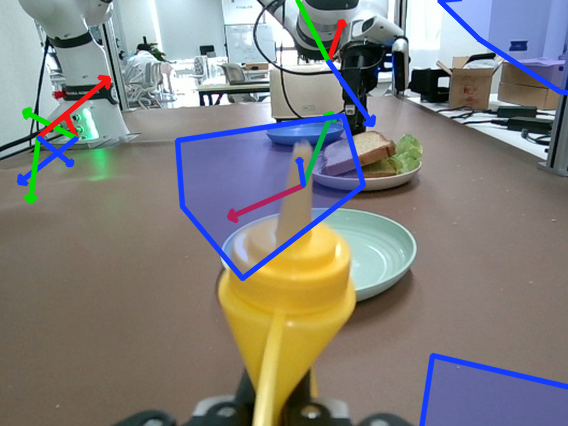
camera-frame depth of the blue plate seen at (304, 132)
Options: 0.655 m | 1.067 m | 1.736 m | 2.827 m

1.067 m

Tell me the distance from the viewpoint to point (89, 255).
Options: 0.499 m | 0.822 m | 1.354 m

0.499 m

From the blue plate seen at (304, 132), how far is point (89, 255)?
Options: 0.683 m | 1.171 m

0.683 m

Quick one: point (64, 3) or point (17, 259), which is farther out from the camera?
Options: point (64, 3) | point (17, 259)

point (64, 3)

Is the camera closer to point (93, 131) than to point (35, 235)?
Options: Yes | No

No

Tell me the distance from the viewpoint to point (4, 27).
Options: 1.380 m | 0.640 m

1.380 m

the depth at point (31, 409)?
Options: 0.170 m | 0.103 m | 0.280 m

0.280 m

